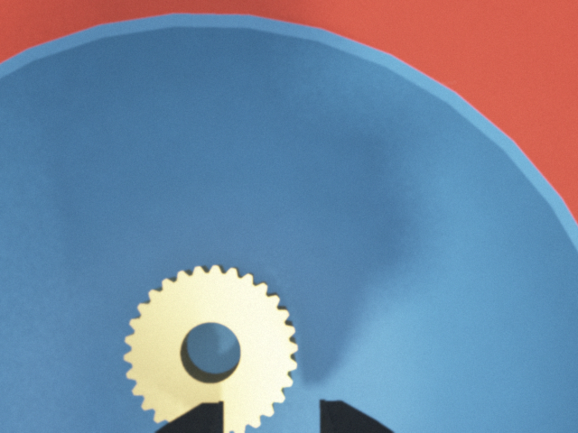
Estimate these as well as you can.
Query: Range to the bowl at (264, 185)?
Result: 143mm
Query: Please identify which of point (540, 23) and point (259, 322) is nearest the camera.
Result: Point (259, 322)
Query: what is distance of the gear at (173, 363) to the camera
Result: 134mm
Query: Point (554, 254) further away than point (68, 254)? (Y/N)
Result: N
